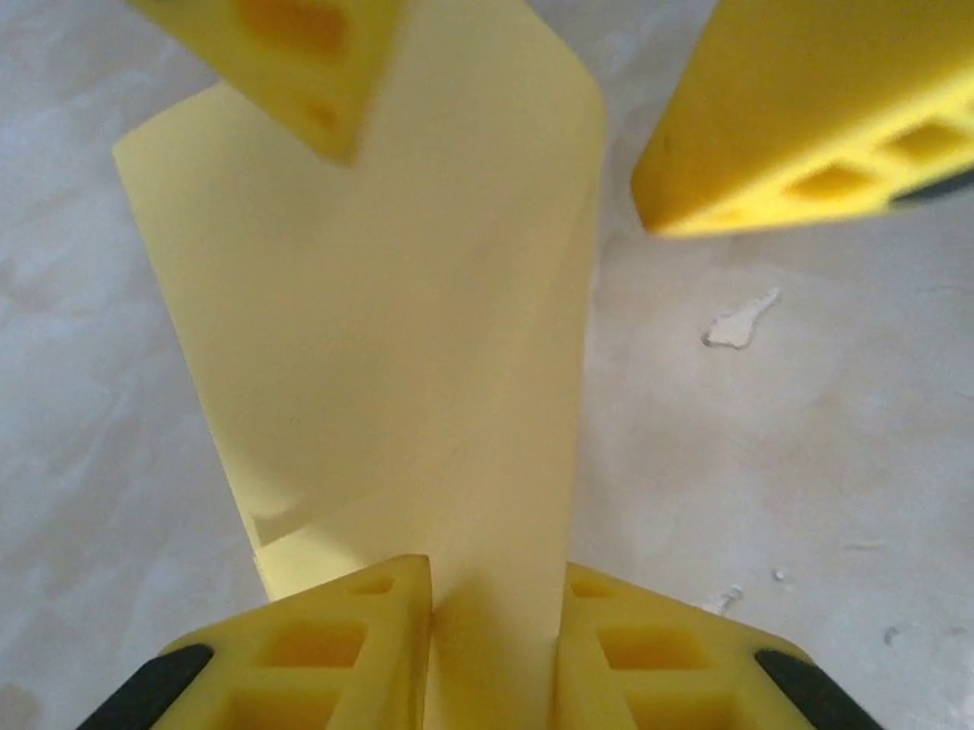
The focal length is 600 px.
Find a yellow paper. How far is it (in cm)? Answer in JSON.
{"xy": [381, 315], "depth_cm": 12.2}
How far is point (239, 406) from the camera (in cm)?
12.1
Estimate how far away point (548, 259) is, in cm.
12.2
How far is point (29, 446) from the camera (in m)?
0.127
